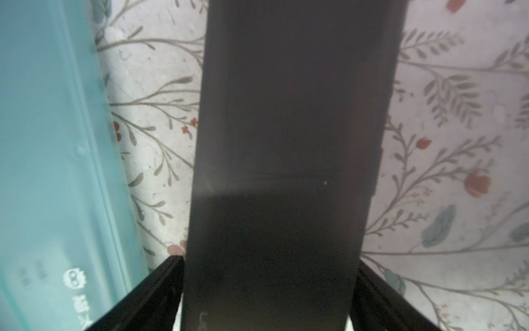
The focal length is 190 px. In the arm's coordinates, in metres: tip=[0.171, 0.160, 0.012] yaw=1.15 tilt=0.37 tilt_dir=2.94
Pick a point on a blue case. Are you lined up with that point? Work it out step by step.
Blue case: at (72, 259)
Where the gripper would land: (264, 260)
Error right in the image ≈ -0.089 m
Error up in the image ≈ 0.008 m
Image right, in the arm's axes = (cos(yaw), sin(yaw)) = (cos(1.15), sin(1.15)) = (0.408, 0.913)
Image up, in the arm's axes = (-sin(yaw), cos(yaw)) = (-0.913, 0.408)
Move = error right * image right + error up * image up = -0.089 * (0.408, 0.913) + 0.008 * (-0.913, 0.408) = (-0.044, -0.078) m
Goal = tip + move = (0.171, 0.160) + (-0.044, -0.078) = (0.127, 0.082) m
Length of the move = sqrt((-0.044)^2 + (-0.078)^2) = 0.090 m
Lined up (within 0.02 m)? 0.090 >= 0.02, so no
